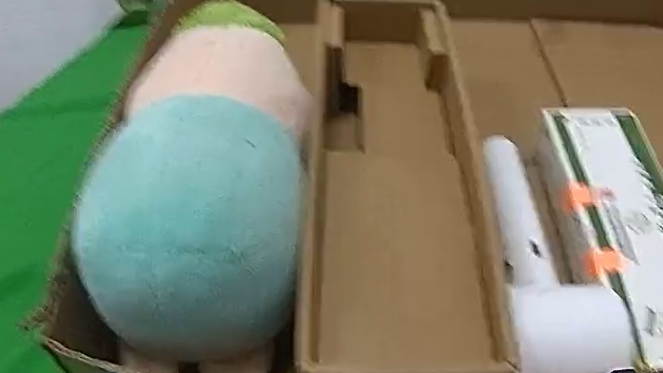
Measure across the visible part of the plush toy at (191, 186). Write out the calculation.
Real size ≈ 8.9 cm
Edge pixels: (85, 177), (301, 197)
Size in pixels = sqrt((301 - 85)^2 + (197 - 177)^2) = 217 px
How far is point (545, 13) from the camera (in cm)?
46.4
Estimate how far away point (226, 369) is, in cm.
23.4
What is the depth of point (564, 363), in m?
0.220
